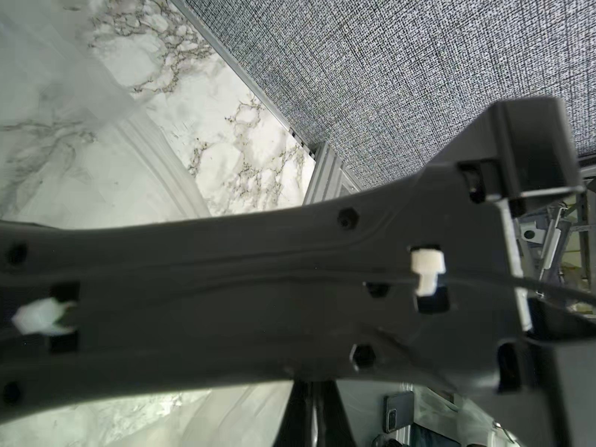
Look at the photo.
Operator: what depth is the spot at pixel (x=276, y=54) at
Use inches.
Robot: About 19.1 in
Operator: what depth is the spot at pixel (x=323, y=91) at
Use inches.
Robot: About 20.2 in
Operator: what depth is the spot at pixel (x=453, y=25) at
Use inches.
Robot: About 14.4 in
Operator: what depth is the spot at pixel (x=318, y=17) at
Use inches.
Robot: About 16.4 in
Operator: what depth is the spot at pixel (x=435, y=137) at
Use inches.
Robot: About 20.3 in
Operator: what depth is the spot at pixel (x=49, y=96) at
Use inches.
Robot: About 10.9 in
